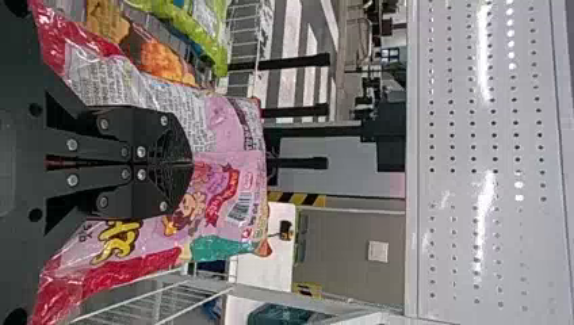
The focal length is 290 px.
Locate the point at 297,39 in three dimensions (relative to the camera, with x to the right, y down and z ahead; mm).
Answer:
(74, -1566, 3785)

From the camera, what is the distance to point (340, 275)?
1956mm

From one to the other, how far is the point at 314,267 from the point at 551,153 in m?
1.832

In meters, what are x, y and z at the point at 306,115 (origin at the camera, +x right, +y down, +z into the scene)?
(0.090, -0.270, 1.752)

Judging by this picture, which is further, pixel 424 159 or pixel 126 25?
pixel 424 159

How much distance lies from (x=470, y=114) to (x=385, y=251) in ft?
5.494

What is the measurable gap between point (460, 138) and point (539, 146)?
0.090 metres

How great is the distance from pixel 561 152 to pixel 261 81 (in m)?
2.741

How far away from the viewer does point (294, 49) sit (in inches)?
144.87

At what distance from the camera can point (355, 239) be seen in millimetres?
1970

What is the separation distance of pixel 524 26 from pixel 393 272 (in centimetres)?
173.9

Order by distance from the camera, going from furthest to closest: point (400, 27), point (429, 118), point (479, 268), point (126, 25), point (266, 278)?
point (400, 27), point (266, 278), point (429, 118), point (479, 268), point (126, 25)

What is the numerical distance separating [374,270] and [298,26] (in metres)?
3.151

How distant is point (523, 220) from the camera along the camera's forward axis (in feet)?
1.152

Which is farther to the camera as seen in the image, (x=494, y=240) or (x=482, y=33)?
(x=482, y=33)

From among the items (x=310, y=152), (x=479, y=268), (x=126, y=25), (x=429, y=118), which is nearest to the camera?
(x=126, y=25)

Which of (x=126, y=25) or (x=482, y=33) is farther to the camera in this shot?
(x=482, y=33)

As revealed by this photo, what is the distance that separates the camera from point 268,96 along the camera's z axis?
308.2 cm

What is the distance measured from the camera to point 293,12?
3.619 meters

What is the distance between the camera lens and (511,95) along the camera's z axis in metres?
0.385

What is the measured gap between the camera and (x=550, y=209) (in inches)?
13.58

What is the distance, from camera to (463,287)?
35.8 cm

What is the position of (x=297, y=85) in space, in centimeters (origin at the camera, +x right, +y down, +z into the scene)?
(7.6, -100.0, 391.0)
